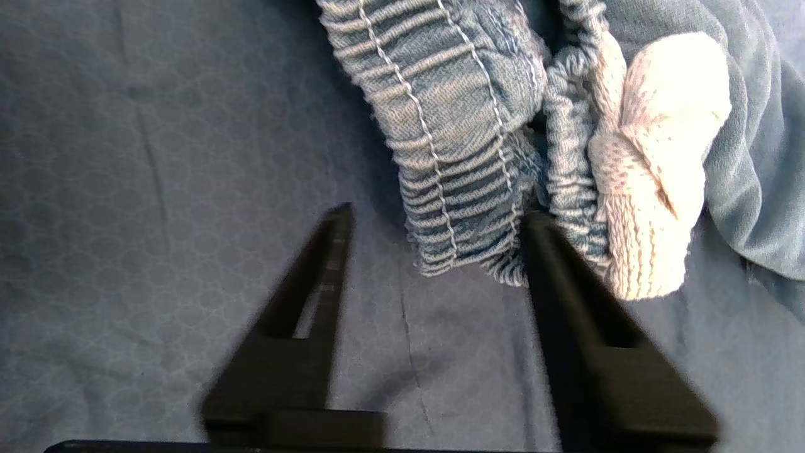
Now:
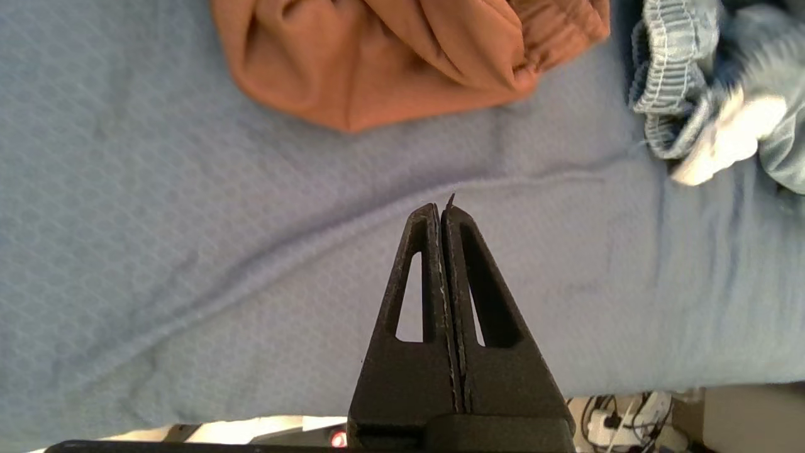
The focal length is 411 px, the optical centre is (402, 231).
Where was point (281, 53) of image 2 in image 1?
out of view
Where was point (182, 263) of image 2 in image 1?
out of view
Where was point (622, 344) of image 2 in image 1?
out of view
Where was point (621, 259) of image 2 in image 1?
out of view
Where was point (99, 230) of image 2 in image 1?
out of view
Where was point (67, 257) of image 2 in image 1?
out of view
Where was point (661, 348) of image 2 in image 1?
out of view
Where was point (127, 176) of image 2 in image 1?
out of view
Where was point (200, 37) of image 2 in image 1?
out of view
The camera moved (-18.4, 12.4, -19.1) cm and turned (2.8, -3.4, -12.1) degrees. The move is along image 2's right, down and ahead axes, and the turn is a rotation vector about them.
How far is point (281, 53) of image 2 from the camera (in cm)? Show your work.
Same point in image 1: out of view, so can't triangulate
Estimated depth ≈ 19.1 cm
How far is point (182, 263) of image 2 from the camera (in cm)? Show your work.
Same point in image 1: out of view, so can't triangulate
Estimated depth ≈ 21.3 cm
